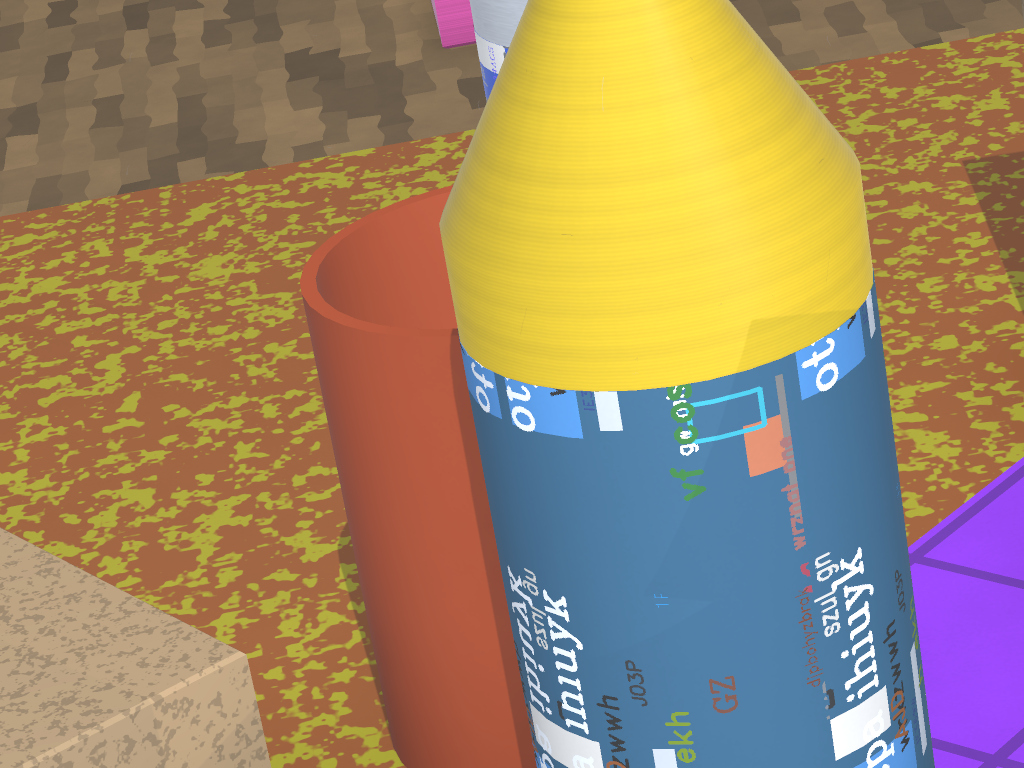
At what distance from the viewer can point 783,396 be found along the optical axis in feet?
1.723

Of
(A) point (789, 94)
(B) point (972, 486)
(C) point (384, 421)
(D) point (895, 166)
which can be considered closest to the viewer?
(A) point (789, 94)

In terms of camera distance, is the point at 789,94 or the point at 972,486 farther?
the point at 972,486

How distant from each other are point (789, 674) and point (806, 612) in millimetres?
11

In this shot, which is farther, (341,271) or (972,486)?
(972,486)

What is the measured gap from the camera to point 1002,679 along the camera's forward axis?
0.643 m

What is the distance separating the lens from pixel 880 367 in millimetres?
547

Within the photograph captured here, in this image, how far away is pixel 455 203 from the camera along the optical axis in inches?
21.18

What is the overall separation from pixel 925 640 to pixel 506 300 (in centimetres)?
17.2

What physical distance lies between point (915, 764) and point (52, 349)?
1.177ft

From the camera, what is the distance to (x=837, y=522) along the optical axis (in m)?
0.539

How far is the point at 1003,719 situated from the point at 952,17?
8.885 ft

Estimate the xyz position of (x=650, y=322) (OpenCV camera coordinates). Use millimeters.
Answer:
(21, -9, 515)

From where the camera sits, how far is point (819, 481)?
534mm

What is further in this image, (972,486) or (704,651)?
(972,486)

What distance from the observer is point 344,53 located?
11.412 ft

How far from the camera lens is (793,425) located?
0.528 m

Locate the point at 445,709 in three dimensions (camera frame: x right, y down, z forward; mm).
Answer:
(-12, 61, 627)

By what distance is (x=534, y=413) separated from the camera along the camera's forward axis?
0.531 m

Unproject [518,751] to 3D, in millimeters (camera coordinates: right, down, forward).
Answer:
(1, 69, 623)

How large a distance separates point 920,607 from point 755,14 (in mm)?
2748

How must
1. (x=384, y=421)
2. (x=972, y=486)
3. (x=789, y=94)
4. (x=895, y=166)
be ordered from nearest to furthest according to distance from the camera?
(x=789, y=94)
(x=384, y=421)
(x=972, y=486)
(x=895, y=166)

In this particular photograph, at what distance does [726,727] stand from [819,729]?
16mm
